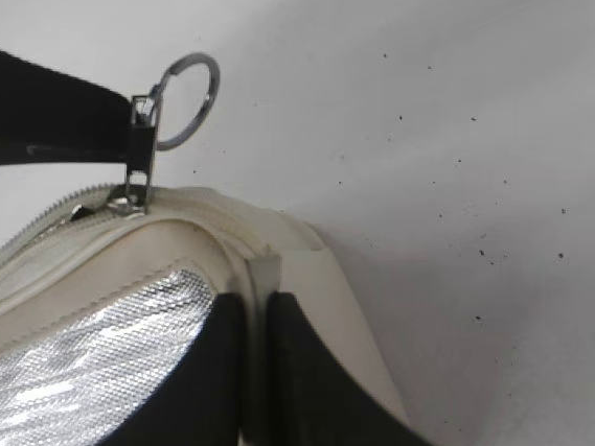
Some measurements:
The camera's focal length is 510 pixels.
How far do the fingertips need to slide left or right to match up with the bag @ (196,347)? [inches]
Approximately 0.5 in to the left.
